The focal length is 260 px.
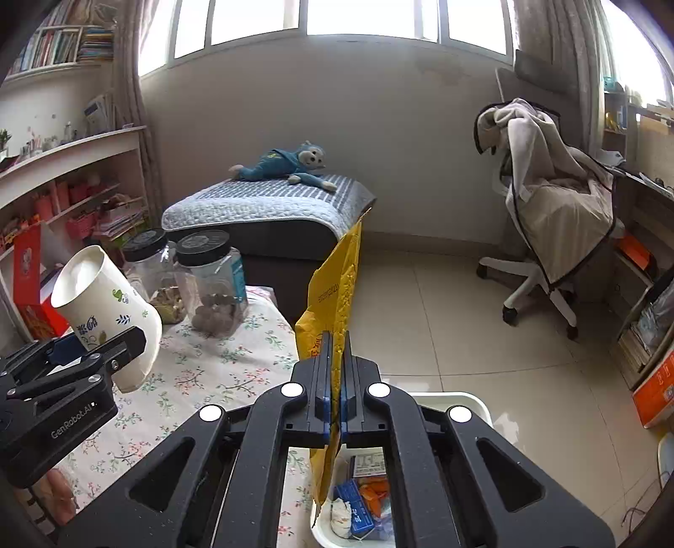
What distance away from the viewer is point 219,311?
15.51 inches

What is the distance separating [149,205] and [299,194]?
1100 millimetres

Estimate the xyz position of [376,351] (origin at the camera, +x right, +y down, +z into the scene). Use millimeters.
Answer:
(115, 222, 738)

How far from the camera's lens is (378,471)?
14.80 inches

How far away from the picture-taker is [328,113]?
3.247 feet

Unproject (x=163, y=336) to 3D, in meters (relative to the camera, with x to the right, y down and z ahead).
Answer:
(-0.322, 0.112, 0.394)

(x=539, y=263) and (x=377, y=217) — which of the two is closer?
(x=539, y=263)

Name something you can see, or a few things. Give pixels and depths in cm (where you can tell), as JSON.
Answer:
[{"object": "draped chair", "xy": [548, 203], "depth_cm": 55.1}, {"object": "yellow snack wrapper", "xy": [332, 296]}, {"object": "white trash bin", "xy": [458, 400]}, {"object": "blue plush monkey", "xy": [287, 169], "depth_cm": 87.8}]

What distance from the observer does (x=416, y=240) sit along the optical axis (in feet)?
4.137

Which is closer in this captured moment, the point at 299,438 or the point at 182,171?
the point at 299,438

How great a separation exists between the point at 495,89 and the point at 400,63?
46.7 cm

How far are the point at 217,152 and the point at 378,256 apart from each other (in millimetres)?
970

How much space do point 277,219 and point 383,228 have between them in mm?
760

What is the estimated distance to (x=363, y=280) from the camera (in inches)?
41.34

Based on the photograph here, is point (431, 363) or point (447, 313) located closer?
point (431, 363)

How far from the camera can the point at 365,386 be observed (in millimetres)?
84

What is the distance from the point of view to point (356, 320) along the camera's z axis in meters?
0.850

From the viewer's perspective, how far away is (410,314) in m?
0.880
